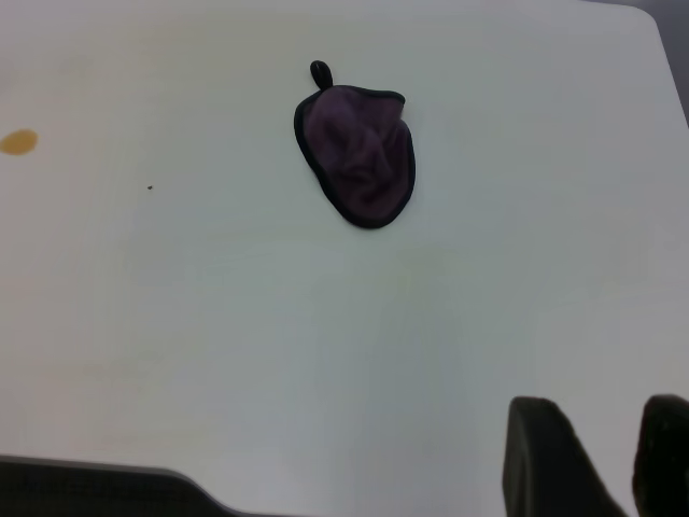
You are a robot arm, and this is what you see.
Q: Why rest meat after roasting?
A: Resting lets the meat hold on to more of its juices when it is cut.
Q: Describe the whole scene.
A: A mostly bare white surface fills the view, with a crumpled dark purple cloth with a black border near the top. There is a yellowish-brown spot at the left edge and a tiny dark speck nearby. Black gripper fingers reach in at the bottom right, and another dark shape sits at the bottom left.
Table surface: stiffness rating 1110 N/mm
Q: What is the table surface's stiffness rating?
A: The table surface's stiffness rating is 1110 N/mm.
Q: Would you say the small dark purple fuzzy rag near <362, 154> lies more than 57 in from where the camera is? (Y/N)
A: N
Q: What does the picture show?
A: A dark purple cloth with black edging lies on a white surface, with black gripper fingers at the lower right.
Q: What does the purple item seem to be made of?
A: Soft, fuzzy fabric
